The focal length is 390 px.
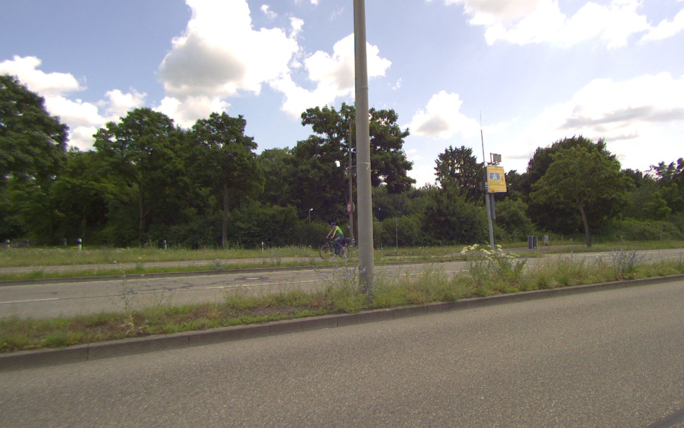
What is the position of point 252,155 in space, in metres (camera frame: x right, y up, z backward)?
(-8.16, 5.12, -35.36)

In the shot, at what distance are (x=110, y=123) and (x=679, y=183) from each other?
63861mm

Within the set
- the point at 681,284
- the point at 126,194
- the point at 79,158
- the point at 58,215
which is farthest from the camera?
the point at 58,215

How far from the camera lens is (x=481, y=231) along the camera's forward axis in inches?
1458

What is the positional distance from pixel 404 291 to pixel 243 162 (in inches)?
1121

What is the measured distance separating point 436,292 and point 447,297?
8.3 inches

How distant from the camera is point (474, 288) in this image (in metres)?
7.22

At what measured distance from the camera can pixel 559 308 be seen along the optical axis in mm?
6675

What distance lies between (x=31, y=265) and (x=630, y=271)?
19.0m

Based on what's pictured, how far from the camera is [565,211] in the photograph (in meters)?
42.9

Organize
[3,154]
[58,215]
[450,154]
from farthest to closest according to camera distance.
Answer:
[450,154]
[58,215]
[3,154]

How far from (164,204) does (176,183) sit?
3.01 meters

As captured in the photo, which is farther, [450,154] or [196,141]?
[450,154]

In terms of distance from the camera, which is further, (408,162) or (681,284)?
(408,162)

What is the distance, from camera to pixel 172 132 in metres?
42.3

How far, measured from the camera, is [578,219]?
42.4m

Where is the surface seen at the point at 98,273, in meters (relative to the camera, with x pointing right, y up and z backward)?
(-7.44, -1.77, -11.97)

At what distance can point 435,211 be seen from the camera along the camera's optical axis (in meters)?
35.2

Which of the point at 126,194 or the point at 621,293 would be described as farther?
the point at 126,194

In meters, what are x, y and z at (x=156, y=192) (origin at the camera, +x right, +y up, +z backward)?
(-19.48, 2.10, -41.01)

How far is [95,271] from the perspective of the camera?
12.1 meters

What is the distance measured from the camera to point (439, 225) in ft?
119

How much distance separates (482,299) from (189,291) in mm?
6151
